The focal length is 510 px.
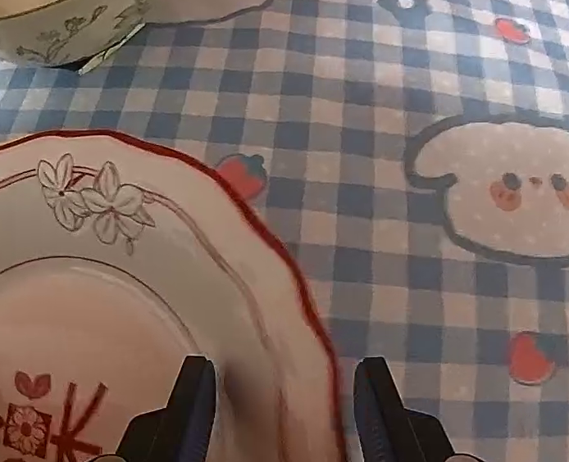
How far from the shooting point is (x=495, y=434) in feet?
0.56

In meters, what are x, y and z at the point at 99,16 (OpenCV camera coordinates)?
(-0.073, -0.086, 0.178)

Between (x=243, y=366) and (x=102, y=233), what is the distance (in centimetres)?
5.7

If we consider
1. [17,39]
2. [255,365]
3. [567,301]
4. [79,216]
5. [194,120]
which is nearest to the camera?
[255,365]

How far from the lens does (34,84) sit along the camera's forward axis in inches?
9.15

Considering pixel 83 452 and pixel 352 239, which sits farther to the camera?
pixel 352 239

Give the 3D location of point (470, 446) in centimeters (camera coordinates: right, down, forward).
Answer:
(7.0, 8.1, 16.8)

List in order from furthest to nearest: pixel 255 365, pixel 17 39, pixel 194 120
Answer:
pixel 194 120, pixel 17 39, pixel 255 365

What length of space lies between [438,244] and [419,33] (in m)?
0.12

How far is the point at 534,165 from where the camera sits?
0.22 metres

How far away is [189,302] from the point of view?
13.0cm

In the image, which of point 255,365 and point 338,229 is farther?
point 338,229

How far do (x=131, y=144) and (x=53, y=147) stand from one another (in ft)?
0.09

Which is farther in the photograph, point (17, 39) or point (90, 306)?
point (17, 39)

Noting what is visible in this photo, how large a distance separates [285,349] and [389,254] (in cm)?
9.9

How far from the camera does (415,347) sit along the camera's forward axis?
0.602 ft

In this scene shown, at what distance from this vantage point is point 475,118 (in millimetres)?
226

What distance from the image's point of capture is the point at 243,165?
213 millimetres

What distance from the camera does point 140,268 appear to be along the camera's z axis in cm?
13.7

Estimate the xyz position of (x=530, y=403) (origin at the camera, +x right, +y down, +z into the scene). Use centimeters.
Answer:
(9.8, 6.8, 17.4)

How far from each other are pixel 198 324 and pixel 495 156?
0.530 feet

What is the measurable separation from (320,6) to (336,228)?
13.1 centimetres

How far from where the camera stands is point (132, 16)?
0.20 meters
